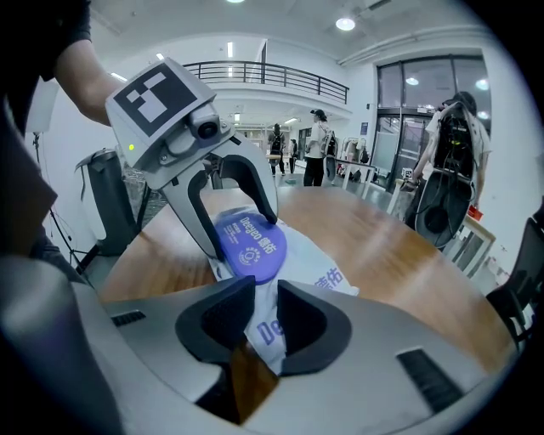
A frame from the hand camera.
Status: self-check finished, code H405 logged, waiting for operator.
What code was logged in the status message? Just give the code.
H405
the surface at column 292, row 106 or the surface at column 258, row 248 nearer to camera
The surface at column 258, row 248.
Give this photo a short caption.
Grippers working at a wooden table
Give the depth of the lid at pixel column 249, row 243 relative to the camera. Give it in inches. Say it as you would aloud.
Five inches.
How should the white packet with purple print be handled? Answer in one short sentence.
Grip it gently, since it looks soft and could crumple or tear.
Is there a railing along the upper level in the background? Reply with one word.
Yes
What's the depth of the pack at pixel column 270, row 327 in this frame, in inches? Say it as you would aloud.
Four inches.
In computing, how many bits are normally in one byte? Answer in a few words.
Eight bits
